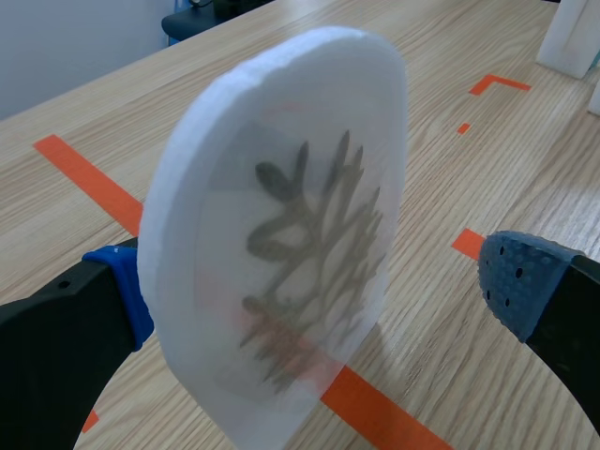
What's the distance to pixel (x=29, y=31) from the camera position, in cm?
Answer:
Maybe 105.7 cm.
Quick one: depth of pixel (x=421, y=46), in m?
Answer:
Looks like 0.392 m.
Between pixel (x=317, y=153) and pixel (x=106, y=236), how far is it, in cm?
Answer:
approx 20.6 cm
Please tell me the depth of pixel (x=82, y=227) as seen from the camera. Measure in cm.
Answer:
23.9 cm.
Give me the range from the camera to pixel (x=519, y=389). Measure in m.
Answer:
Pixel (x=519, y=389) sits about 0.162 m away.
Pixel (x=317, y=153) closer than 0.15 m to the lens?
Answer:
yes
